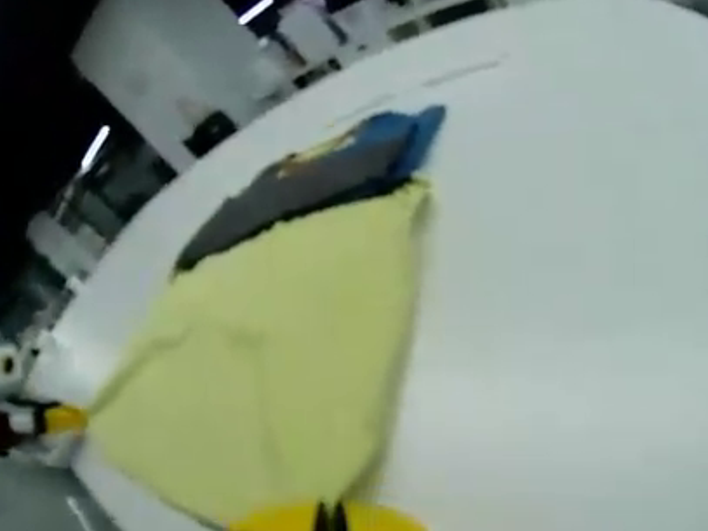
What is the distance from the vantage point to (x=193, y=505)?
15.2 cm

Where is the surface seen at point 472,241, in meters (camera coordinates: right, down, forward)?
(0.065, -0.015, 0.194)

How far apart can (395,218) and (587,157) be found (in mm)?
137

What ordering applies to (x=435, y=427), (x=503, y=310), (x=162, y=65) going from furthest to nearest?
1. (x=162, y=65)
2. (x=503, y=310)
3. (x=435, y=427)

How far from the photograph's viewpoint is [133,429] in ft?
0.797

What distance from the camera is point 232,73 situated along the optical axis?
2.694 metres

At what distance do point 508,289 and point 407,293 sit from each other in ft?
0.172

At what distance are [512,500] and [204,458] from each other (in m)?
0.167

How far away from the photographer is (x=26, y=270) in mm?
3928

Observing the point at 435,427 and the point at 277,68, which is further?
the point at 277,68

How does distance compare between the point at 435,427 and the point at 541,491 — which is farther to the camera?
the point at 435,427

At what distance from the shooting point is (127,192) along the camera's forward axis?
464.0 centimetres

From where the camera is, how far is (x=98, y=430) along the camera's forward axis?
278 mm

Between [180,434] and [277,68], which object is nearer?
[180,434]

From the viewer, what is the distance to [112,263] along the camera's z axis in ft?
3.470

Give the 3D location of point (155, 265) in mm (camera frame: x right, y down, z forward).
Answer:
(-346, -11, 577)

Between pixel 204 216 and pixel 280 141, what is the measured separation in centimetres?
21.4

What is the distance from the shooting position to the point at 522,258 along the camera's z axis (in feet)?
0.545

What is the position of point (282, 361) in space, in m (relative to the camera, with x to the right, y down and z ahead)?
(-0.041, 0.055, 0.201)

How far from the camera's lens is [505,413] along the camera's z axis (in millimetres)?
118

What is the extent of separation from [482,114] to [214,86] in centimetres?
286.4

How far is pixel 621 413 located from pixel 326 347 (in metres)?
0.146

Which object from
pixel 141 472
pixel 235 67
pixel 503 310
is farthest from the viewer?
pixel 235 67
